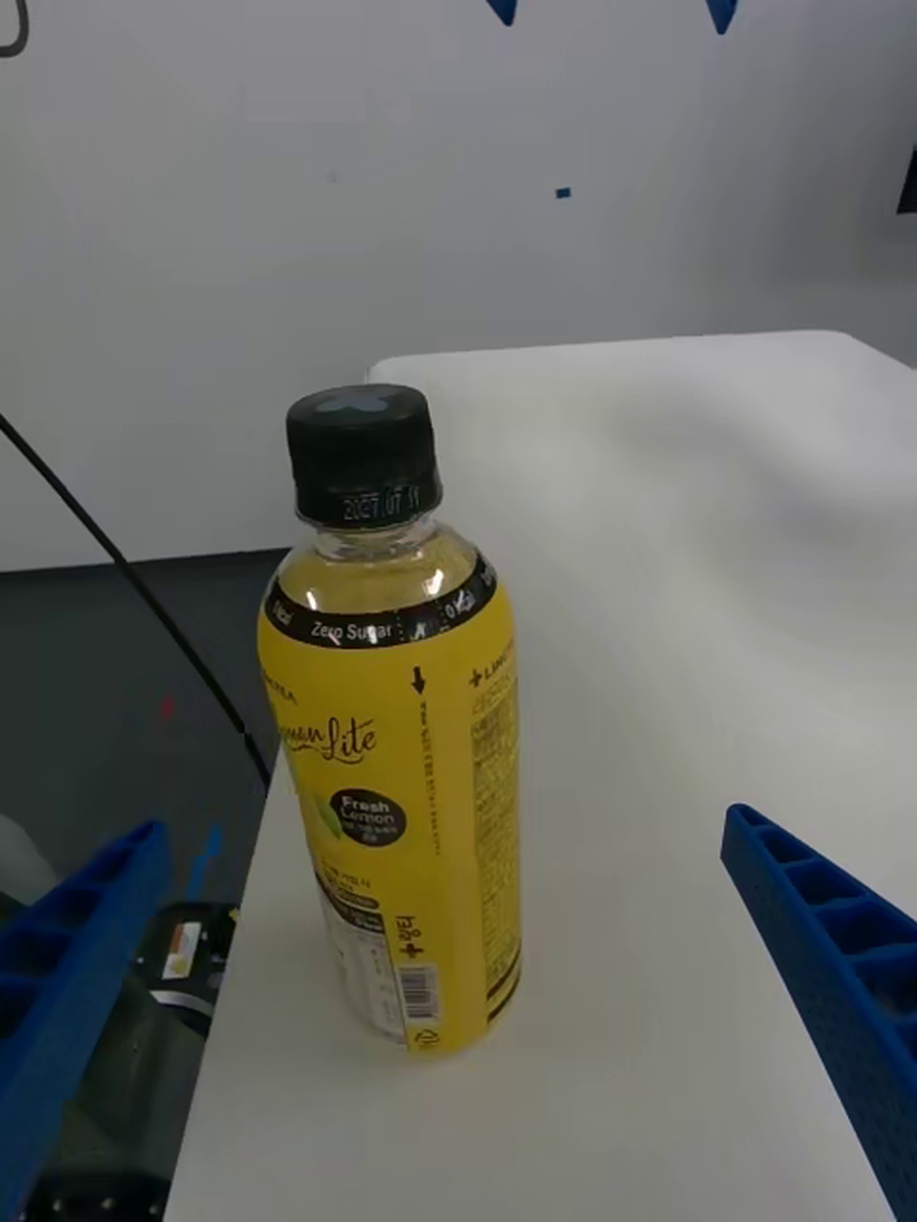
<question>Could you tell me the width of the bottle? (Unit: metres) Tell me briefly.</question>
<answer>0.057 m or so.</answer>
